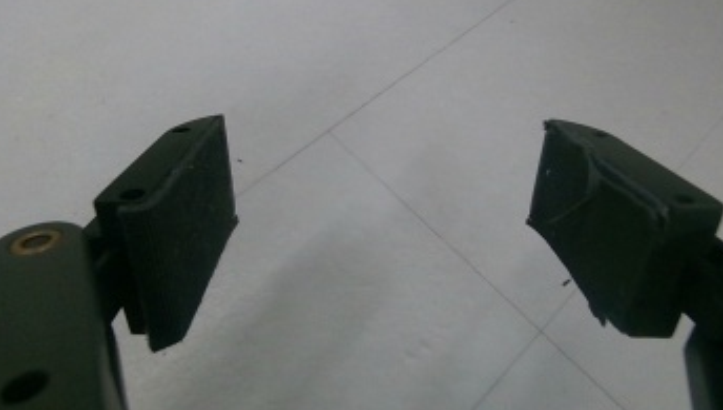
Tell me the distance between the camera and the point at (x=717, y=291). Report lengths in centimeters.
around 6.7 centimetres
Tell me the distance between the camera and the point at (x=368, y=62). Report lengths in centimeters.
around 17.4 centimetres
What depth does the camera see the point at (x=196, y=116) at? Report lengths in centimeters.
around 16.0 centimetres
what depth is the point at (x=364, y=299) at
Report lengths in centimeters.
around 13.4 centimetres
